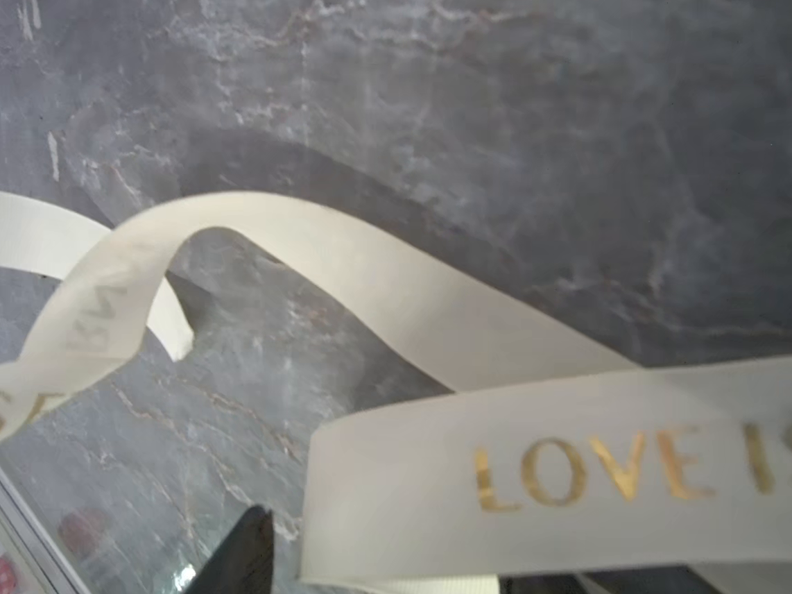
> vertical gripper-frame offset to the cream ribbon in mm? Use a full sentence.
In the wrist view, the vertical jog that puts the tool tip in line with the cream ribbon is 35 millimeters up.
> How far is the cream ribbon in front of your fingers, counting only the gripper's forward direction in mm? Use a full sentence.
Measured along the approach axis, the fingertips are short of the cream ribbon by 13 millimeters.
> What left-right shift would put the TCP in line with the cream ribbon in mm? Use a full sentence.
The left/right displacement of the cream ribbon relative to the tool tip is 18 millimeters right.
